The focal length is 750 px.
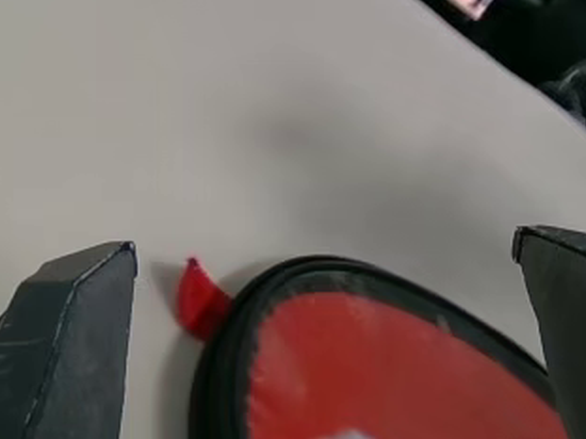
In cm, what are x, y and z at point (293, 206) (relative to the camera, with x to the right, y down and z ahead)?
(0.0, -0.6, 32.7)

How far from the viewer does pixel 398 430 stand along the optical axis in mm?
255

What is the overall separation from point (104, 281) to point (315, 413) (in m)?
0.161

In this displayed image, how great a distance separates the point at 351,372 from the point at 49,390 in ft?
0.660

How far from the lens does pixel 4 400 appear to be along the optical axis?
65 mm

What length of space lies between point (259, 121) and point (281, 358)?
0.482 ft

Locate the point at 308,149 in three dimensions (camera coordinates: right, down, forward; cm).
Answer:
(0.7, -3.5, 36.7)

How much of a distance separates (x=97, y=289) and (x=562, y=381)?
6.0 cm

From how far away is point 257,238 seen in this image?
0.298 meters

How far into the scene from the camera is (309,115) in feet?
1.286

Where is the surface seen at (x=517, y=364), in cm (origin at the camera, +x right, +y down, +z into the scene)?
(9.1, 5.9, 31.2)

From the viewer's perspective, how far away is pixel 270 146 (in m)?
0.349

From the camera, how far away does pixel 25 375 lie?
0.068 meters

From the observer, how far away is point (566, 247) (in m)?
0.098

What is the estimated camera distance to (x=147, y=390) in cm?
22.0

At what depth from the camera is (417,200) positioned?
0.392 m
